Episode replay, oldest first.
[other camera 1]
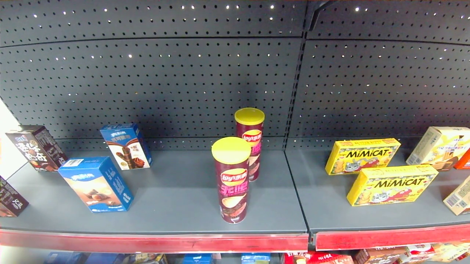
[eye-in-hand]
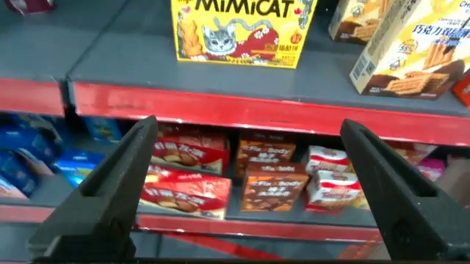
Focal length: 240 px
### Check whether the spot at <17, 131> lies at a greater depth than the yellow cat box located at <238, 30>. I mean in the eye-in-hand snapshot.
yes

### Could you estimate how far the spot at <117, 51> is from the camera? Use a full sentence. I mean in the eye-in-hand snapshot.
The depth of the spot at <117, 51> is 13.8 inches.

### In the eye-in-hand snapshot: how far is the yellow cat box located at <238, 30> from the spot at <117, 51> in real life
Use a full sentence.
Measured point to point, the spot at <117, 51> and the yellow cat box located at <238, 30> are 7.1 inches apart.

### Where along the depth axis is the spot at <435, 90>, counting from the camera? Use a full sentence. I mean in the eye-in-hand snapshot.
The depth of the spot at <435, 90> is 13.7 inches.

